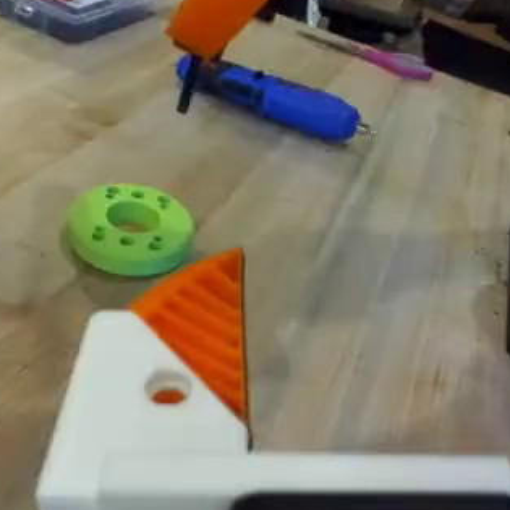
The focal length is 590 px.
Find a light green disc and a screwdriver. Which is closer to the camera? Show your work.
Light green disc: pixel (130, 225), depth ≈ 43.8 cm
Screwdriver: pixel (310, 110), depth ≈ 61.3 cm
Comparison: 43.8 < 61.3
Closer: light green disc
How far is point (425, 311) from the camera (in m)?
0.447
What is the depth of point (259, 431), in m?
0.331
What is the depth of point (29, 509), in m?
0.271
